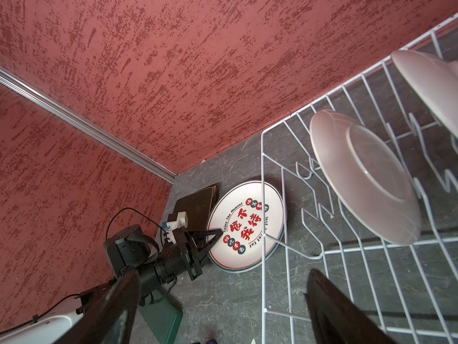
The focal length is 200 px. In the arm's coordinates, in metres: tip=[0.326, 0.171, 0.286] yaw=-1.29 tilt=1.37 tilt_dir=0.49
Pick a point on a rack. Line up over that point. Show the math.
Rack: pixel (335, 242)
Where the gripper would land: (386, 343)
Gap right in the picture ≈ -0.008 m
Gap up in the picture ≈ 0.118 m
Picture right, in the arm's axes = (cos(yaw), sin(yaw)) = (cos(-1.29), sin(-1.29)) = (0.277, -0.961)
Picture up, in the arm's axes = (-sin(yaw), cos(yaw)) = (0.961, 0.277)
Move = gap right · picture right + gap up · picture up = -0.008 · (0.277, -0.961) + 0.118 · (0.961, 0.277) = (0.111, 0.040) m
New position = tip + move = (0.326, 0.171) + (0.111, 0.040) = (0.437, 0.211) m
Distance to move = √(0.111² + 0.040²) = 0.118 m
Already lined up (within 0.02 m)? 0.118 ≥ 0.02, so no
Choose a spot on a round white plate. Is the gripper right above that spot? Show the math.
Round white plate: pixel (368, 179)
Where the gripper would land: (386, 343)
Gap right in the picture ≈ 0.077 m (measured parallel to the ground, though from here the point appears left of the landing spot)
Gap up in the picture ≈ 0.108 m
Picture right, in the arm's axes = (cos(yaw), sin(yaw)) = (cos(-1.29), sin(-1.29)) = (0.277, -0.961)
Picture up, in the arm's axes = (-sin(yaw), cos(yaw)) = (0.961, 0.277)
Move = gap right · picture right + gap up · picture up = 0.077 · (0.277, -0.961) + 0.108 · (0.961, 0.277) = (0.125, -0.044) m
New position = tip + move = (0.326, 0.171) + (0.125, -0.044) = (0.451, 0.127) m
Distance to move = √(0.125² + (-0.044)²) = 0.133 m
Lined up (within 0.02 m)? 0.133 ≥ 0.02, so no
